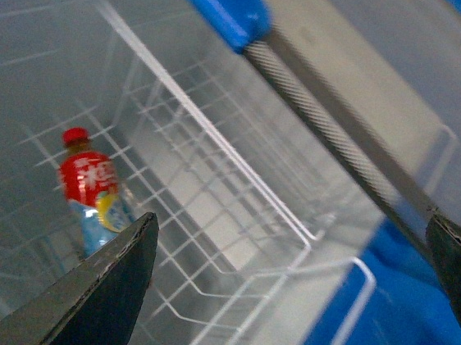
How far to the side of the end effector does the drink at pixel 90,198 lie? Tell me briefly.
Answer:
Approximately 20.2 cm left.
find the forward offset of the drink at pixel 90,198 from the fingertips along the approach axis
Tell me briefly.
Answer:
21.3 cm forward.
